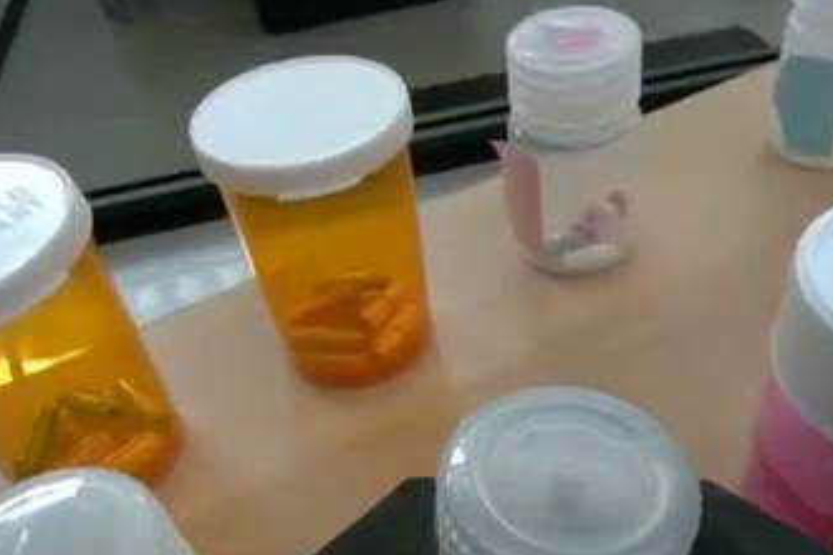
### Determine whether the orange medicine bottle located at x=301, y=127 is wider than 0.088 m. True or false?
False.

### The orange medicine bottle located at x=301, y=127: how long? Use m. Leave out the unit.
0.076

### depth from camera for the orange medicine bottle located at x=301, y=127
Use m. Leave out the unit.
0.161

